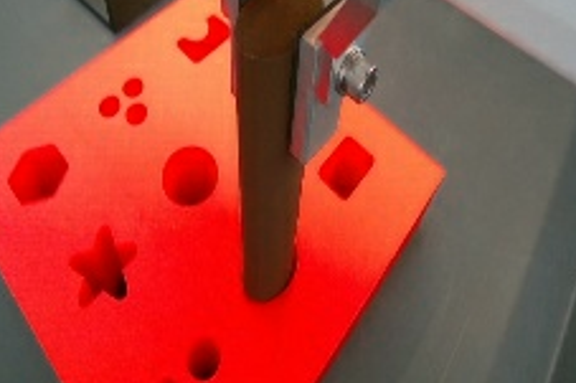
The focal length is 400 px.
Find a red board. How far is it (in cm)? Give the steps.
Location: (107, 209)
Endpoints: (86, 67), (318, 379)
Span in pixels = √((318 − 86)² + (379 − 67)²) = 389 px
Physical span ≈ 22.2 cm
Distance = focal length × physical span / span in pixels = 400 × 22.2 / 389 = 22.8 cm
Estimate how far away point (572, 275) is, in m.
0.283
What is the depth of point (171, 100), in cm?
27.5
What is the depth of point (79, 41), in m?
0.377
